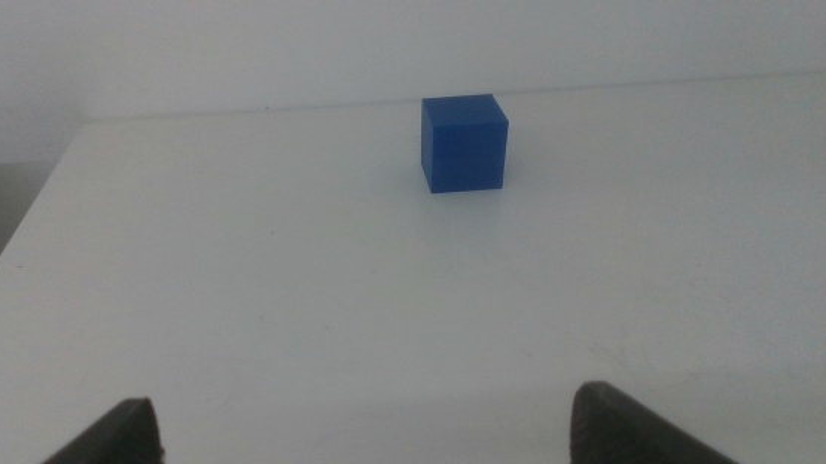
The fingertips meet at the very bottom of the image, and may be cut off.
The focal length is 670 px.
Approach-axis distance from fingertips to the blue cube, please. Ignoring sideways offset, the blue cube is ahead of the fingertips along the tool axis by 346 millimeters.
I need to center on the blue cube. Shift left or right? The blue cube lies to the gripper's right.
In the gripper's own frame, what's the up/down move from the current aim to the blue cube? The up/down offset of the blue cube from the tool axis, in the gripper's frame, is 5 millimeters up.
